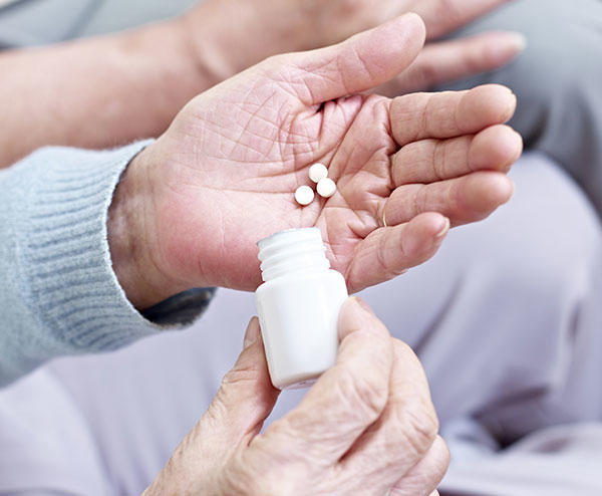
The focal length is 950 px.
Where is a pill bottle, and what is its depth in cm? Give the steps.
Position in the image: (297, 306)
Edges: (295, 230), (301, 387)
Size in pixels = sqrt((301 - 295)**2 + (387 - 230)**2) = 157 px
Real size ~ 6.2 cm
Distance = focal length * real size / size in pixels = 950 * 6.2 / 157 = 37.5 cm
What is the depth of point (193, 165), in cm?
45.7
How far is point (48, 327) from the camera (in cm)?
47.3
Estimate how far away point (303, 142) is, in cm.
45.4
